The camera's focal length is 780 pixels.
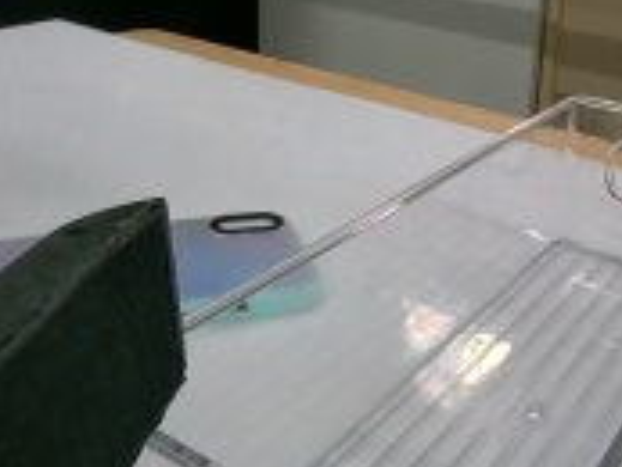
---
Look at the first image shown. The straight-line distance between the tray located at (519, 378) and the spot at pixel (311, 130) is 27 centimeters.
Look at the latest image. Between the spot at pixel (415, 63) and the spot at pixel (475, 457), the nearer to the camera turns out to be the spot at pixel (475, 457).
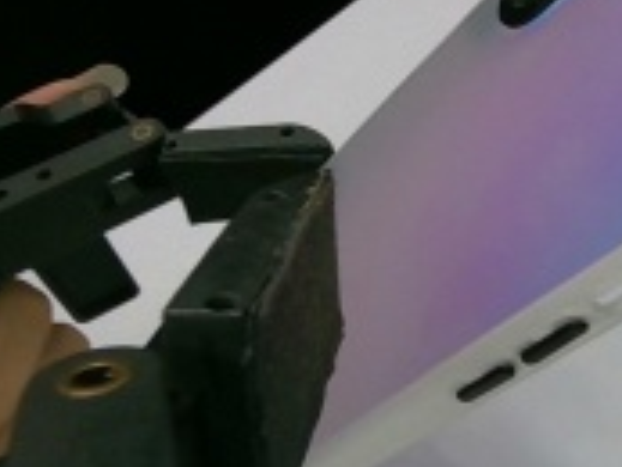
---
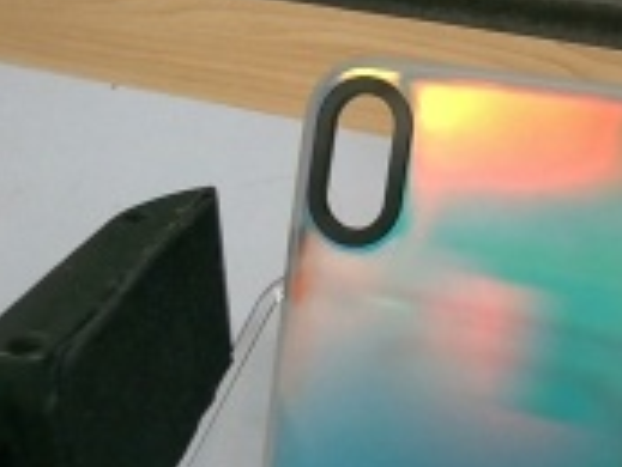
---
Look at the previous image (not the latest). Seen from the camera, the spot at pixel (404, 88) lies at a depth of 16 centimeters.
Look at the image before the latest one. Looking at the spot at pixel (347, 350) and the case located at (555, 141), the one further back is the spot at pixel (347, 350).
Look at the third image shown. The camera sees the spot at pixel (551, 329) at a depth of 14 centimeters.
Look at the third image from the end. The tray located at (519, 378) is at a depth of 27 centimeters.
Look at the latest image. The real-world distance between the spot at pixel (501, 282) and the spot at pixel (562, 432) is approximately 3 centimeters.
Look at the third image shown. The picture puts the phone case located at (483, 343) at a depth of 14 centimeters.
